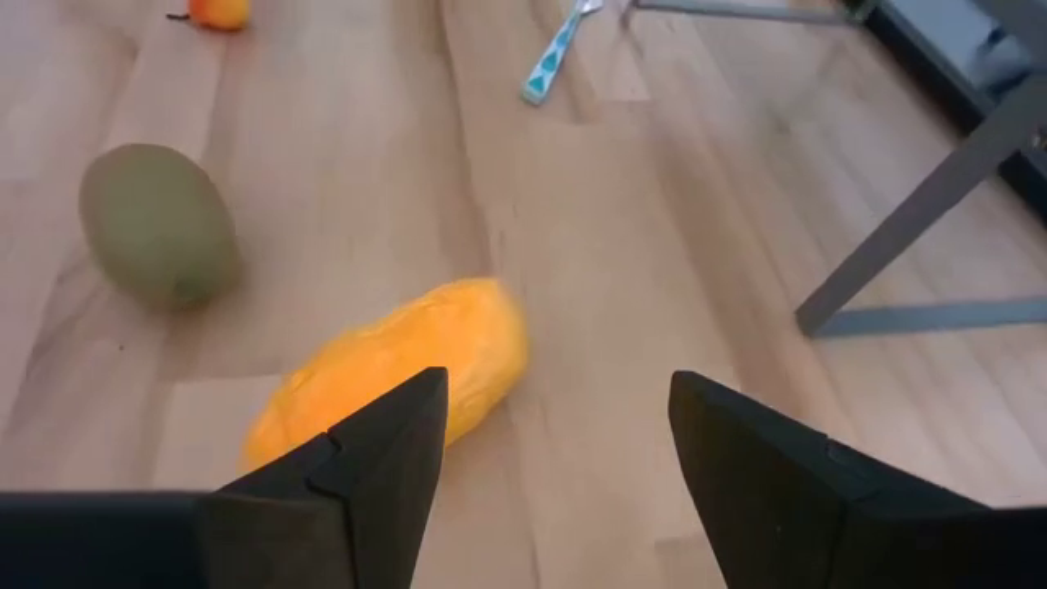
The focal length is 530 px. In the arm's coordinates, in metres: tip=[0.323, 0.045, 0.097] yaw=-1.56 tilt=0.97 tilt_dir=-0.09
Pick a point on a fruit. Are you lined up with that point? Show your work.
Fruit: pixel (154, 215)
Spot straight below the gripper: (507, 513)
Error right in the image ≈ -0.140 m
Error up in the image ≈ 0.090 m
Image right, in the arm's axes = (cos(yaw), sin(yaw)) = (cos(-1.56), sin(-1.56)) = (0.011, -1.000)
Image up, in the arm's axes = (-sin(yaw), cos(yaw)) = (1.000, 0.011)
Move = error right × image right + error up × image up = -0.140 × (0.011, -1.000) + 0.090 × (1.000, 0.011) = (0.088, 0.141) m
New position = tip + move = (0.323, 0.045) + (0.088, 0.141) = (0.411, 0.186) m
Length of the move = √(0.088² + 0.141²) = 0.166 m
Lined up (within 0.02 m)? 0.166 ≥ 0.02, so no
